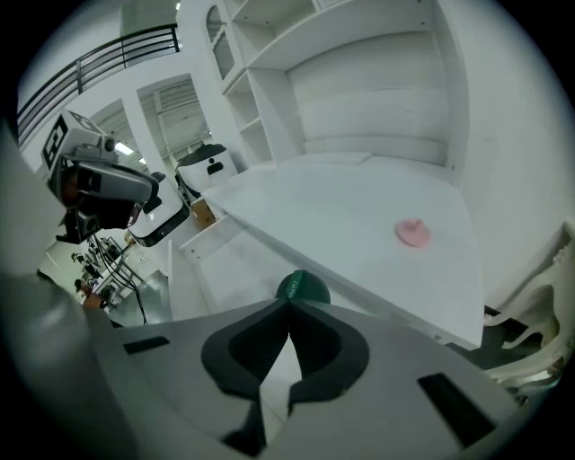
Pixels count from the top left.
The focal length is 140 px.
Taking depth into account, the point at (329, 175) and the point at (207, 270) are 46.8 cm apart.
Between the point at (199, 267) and the point at (190, 195), the more distant from the lens is the point at (190, 195).
The depth of the point at (207, 270) is 37.1 cm.
Between the point at (187, 265) and the point at (398, 288), the one lying at greater depth is the point at (187, 265).
Judging by eye, the point at (233, 213) is 32.6 cm from the camera.
The Euclidean distance from the point at (199, 267) to the point at (190, 195) measures 119.3 cm.
